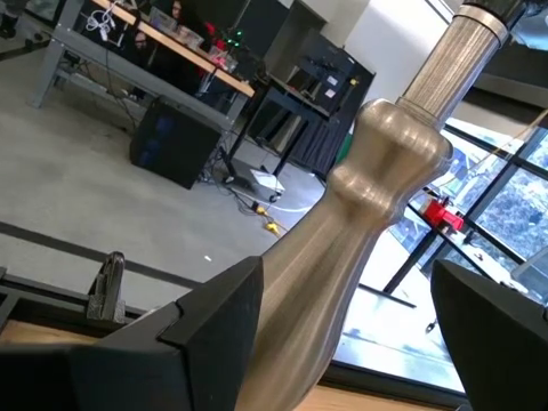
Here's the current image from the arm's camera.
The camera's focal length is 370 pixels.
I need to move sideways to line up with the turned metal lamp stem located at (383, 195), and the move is 0.016m to the right.
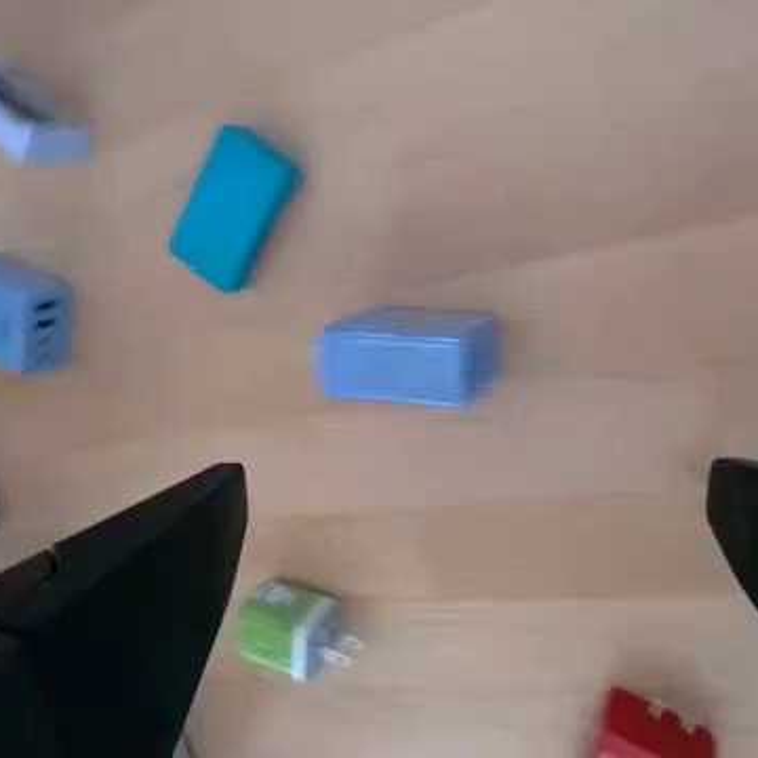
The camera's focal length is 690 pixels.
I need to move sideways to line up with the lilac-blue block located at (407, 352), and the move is 0.016m to the left.
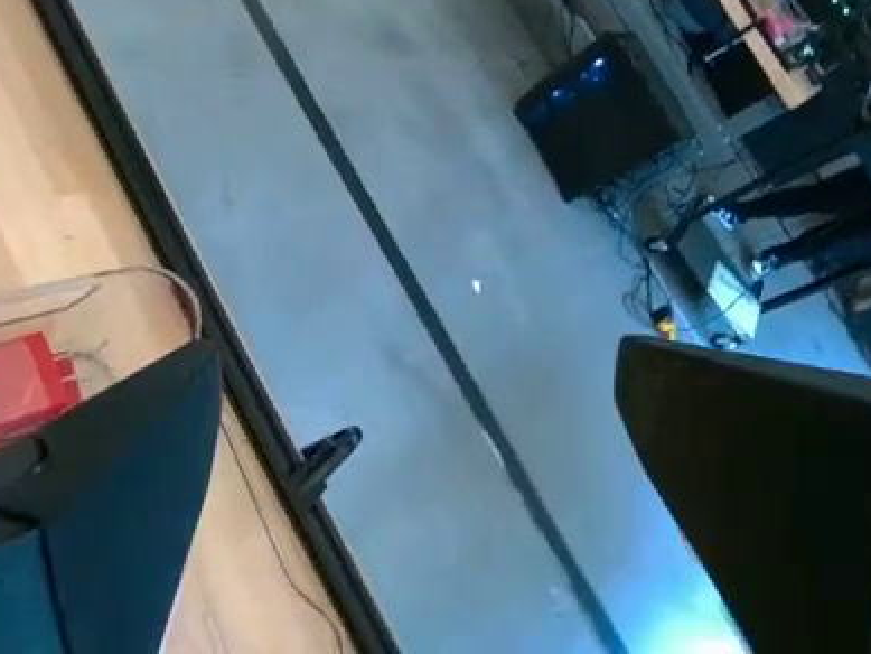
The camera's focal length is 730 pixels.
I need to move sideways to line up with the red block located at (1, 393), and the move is 0.199m to the left.
